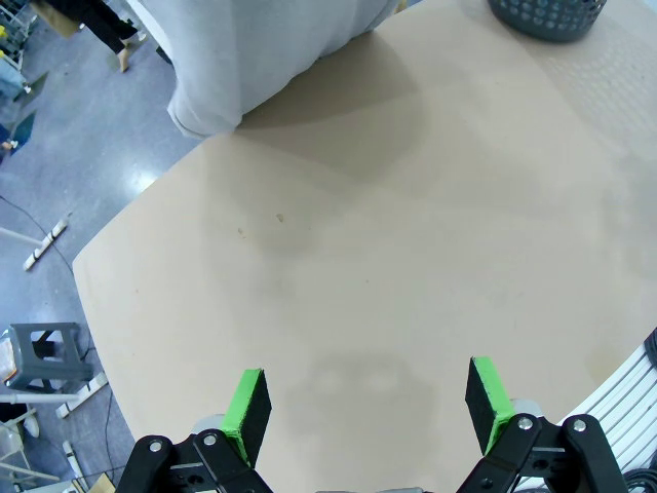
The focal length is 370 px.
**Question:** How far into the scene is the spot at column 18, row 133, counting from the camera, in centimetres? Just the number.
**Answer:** 213.2

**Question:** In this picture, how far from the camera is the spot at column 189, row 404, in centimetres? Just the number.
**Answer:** 44.7

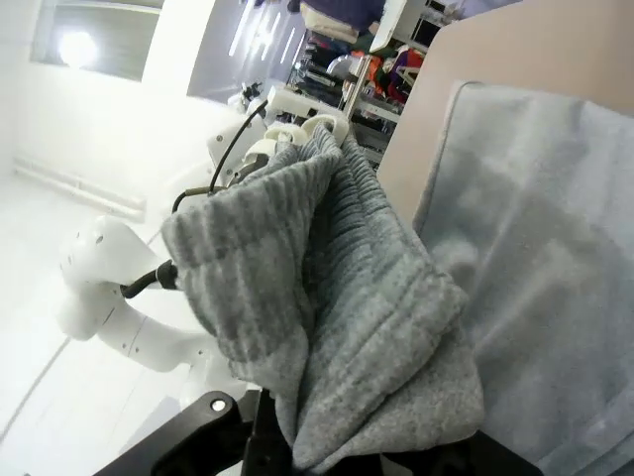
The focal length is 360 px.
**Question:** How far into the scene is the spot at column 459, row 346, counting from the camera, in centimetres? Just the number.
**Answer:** 9.0

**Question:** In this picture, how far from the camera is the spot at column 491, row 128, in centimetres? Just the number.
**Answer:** 23.9

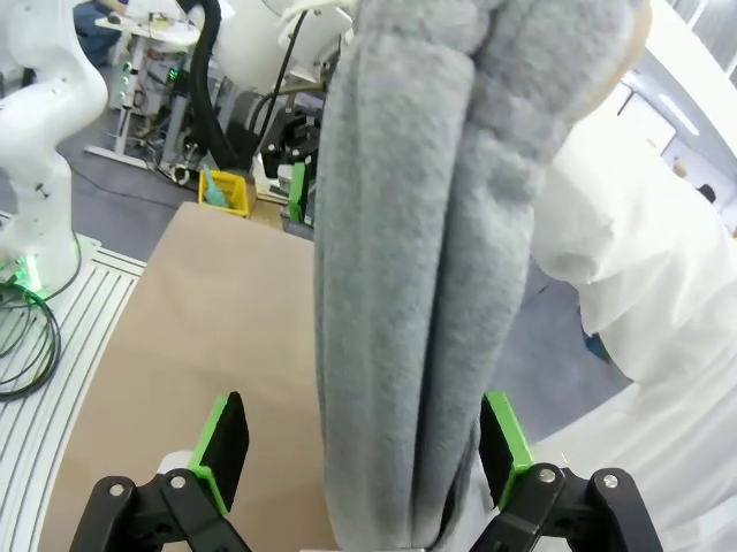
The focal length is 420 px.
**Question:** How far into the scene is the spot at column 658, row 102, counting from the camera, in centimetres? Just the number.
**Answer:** 433.3

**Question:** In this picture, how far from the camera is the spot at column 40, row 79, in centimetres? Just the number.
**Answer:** 42.3

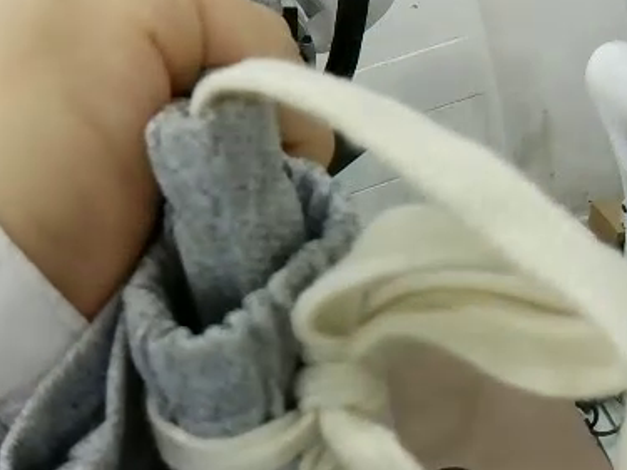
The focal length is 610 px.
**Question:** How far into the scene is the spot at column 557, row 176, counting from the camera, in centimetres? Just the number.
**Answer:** 185.6

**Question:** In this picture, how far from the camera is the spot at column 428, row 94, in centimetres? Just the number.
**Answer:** 166.9

